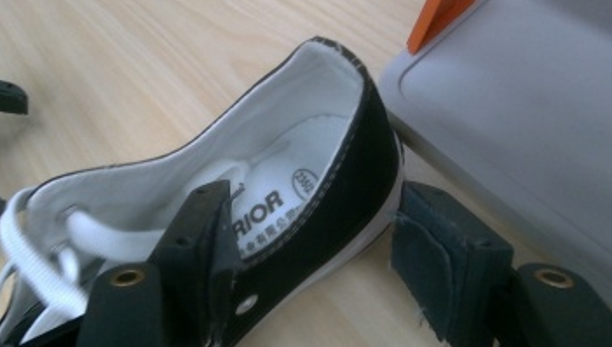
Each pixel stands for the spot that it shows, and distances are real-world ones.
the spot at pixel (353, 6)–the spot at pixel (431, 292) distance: 178 mm
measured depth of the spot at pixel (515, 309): 69 mm
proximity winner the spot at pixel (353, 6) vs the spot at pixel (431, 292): the spot at pixel (431, 292)
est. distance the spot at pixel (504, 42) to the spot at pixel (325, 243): 127 mm
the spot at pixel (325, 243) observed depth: 130 mm
